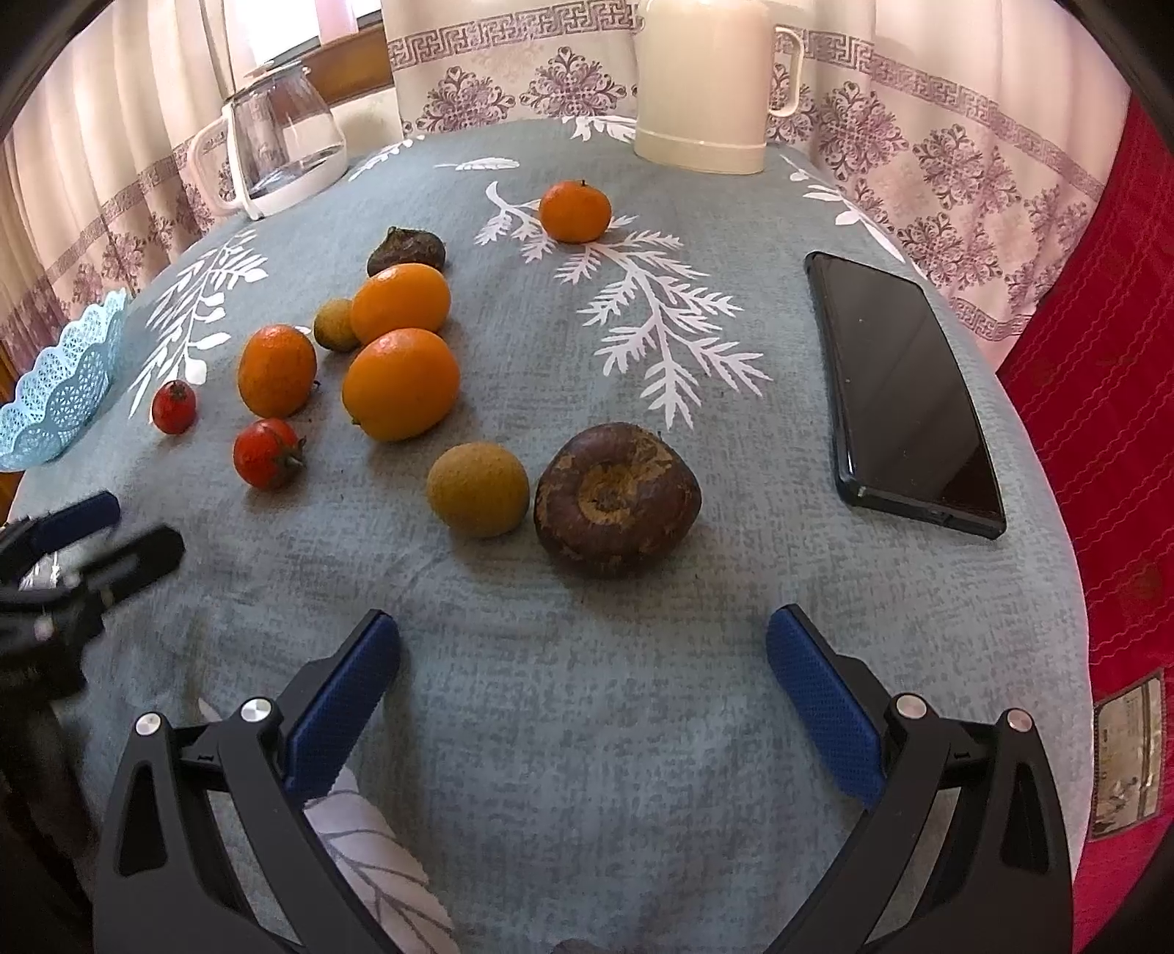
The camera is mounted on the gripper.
Q: Any idea how wide the round brown wrinkly fruit at (617,500) is in metres?
A: 0.039 meters
Q: For the small yellow-green fruit at (336,325) and the dark brown fruit at (406,252), which is farther from the camera?
A: the dark brown fruit
Q: Estimate the small tan ball-shaped fruit at (479,490)'s real width, not how big it looks in the image. [metres]
A: 0.029 meters
Q: Between the little orange mandarin at (574,211) and the black flat phone at (903,390), what's the distance in metres?
A: 0.183 meters
Q: Please report the distance between the lens and the small tan ball-shaped fruit at (479,490). [metres]
A: 0.116 meters
